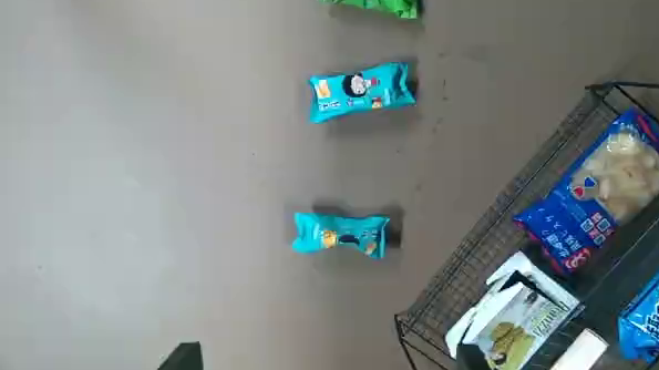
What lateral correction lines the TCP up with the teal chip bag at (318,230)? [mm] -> 40 mm to the left.
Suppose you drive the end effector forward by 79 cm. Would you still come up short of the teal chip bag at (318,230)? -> no
